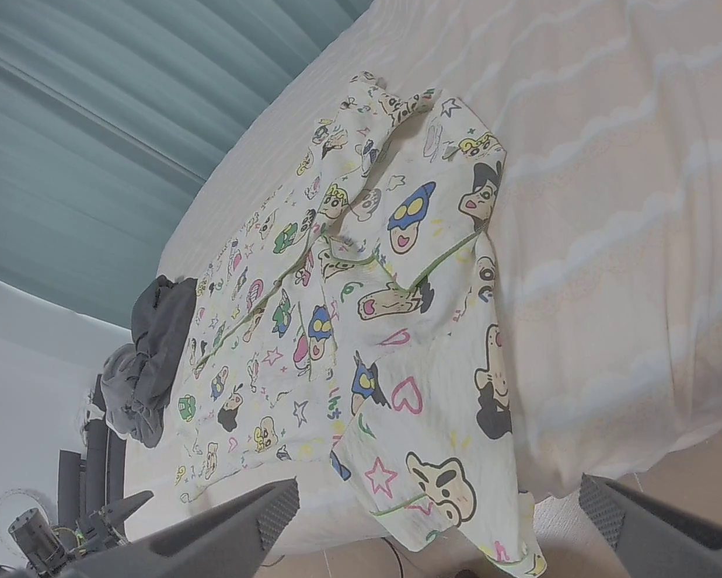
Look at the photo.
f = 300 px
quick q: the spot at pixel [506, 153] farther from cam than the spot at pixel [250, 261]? No
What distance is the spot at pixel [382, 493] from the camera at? Around 18.0 centimetres
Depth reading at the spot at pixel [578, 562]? Around 29.9 centimetres
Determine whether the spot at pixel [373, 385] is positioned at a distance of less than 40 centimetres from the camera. Yes
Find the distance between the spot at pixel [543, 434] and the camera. Around 12.9 centimetres
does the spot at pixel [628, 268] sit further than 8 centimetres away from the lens Yes
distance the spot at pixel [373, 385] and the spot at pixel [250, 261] Around 36.0 centimetres
